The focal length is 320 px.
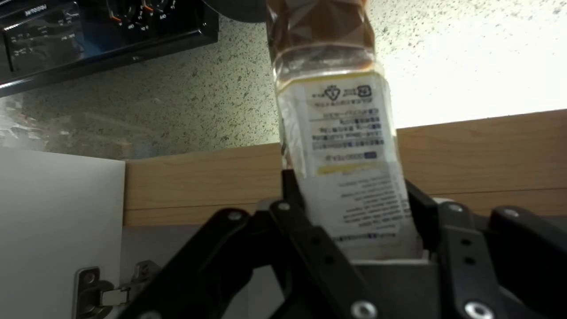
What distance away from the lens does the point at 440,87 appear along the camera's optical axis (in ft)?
1.663

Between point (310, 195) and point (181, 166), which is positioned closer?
point (310, 195)

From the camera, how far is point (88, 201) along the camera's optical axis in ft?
0.981

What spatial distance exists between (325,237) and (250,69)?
0.574 meters

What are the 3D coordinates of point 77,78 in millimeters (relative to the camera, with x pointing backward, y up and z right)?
(-806, 203, -514)

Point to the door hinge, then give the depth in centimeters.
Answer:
(106,289), 30.2 centimeters

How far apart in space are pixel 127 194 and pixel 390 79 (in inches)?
16.73

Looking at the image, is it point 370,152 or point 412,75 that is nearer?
point 370,152

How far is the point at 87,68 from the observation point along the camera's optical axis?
0.680 metres

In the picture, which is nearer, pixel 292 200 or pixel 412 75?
pixel 292 200

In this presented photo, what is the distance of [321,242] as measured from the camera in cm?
9.6

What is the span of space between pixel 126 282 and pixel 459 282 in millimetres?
340

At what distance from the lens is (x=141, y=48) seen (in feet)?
1.938

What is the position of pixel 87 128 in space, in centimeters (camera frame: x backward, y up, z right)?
(-77.3, 7.6, -47.1)

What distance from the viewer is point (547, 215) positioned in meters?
0.206

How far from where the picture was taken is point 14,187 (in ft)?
0.820

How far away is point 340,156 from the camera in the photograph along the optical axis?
0.138m

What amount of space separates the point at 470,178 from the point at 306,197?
14.6 cm
